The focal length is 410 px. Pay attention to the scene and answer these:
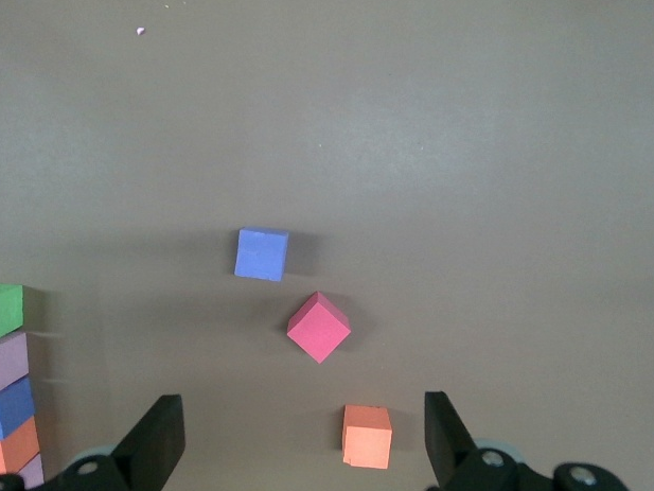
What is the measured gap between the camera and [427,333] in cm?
58.8

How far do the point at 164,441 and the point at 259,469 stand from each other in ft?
1.84

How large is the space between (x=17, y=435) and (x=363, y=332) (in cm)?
50.3

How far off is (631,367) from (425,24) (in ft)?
1.88

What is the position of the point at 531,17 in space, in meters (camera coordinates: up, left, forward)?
(0.296, -0.266, 0.527)

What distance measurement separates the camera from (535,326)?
587mm

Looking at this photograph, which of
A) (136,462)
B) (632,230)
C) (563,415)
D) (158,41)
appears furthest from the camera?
(563,415)

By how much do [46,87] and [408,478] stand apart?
75.3 cm

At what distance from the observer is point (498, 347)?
1.941 ft

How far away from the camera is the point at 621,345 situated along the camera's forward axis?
59.2cm

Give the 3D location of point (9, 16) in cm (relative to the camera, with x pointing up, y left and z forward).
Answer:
(28.9, 40.1, 52.3)

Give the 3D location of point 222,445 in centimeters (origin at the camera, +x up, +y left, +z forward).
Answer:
(-30.1, 15.8, 61.2)

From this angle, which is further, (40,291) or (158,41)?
(40,291)

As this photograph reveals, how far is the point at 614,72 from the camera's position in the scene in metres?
0.54

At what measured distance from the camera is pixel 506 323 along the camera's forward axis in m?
0.59

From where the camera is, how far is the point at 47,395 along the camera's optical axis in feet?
1.96

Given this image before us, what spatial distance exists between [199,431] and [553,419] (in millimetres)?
533

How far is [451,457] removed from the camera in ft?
0.38

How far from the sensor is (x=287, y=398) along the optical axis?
601 millimetres

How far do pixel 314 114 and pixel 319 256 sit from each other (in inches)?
7.50

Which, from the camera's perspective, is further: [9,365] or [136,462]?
[9,365]

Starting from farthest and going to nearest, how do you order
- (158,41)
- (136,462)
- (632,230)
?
(632,230) > (158,41) > (136,462)

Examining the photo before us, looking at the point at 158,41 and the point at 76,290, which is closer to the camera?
the point at 158,41
